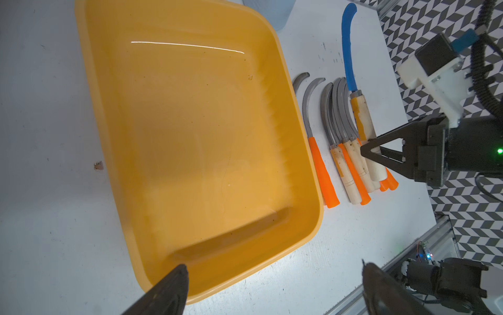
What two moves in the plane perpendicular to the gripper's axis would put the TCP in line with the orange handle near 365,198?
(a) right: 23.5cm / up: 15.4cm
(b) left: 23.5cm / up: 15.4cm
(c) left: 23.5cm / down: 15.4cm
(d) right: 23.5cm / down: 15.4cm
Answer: (d)
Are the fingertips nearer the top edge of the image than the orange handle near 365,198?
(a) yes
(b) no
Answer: (b)
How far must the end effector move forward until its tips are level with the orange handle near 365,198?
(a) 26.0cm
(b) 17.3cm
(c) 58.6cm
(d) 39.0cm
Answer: (a)
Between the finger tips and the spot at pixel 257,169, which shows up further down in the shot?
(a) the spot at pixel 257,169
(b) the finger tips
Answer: (b)
